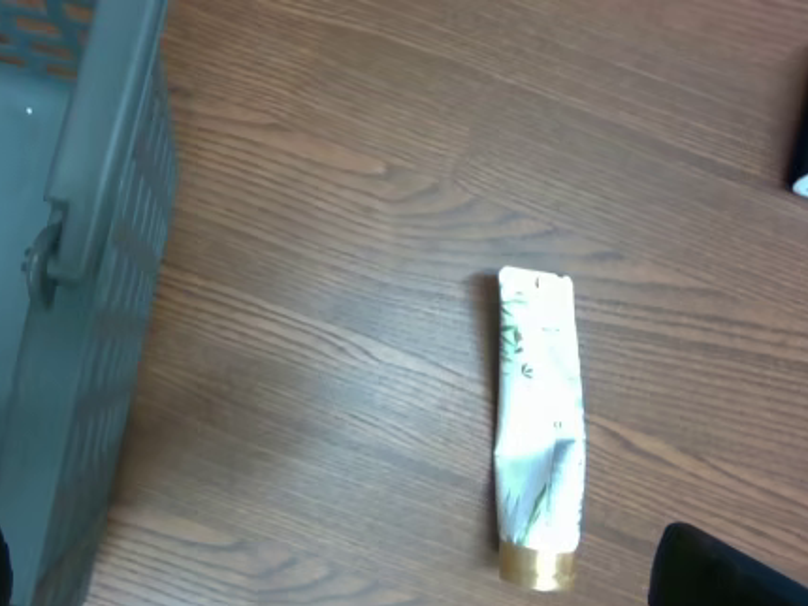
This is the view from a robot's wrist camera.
- side shift to align with the basket at (102,189) (cm; use signs: + is left): 5.2
- in-hand camera vertical offset from the gripper axis to the basket at (102,189) (cm; count down as positive): -4.0
- range to the basket at (102,189) (cm): 14.7
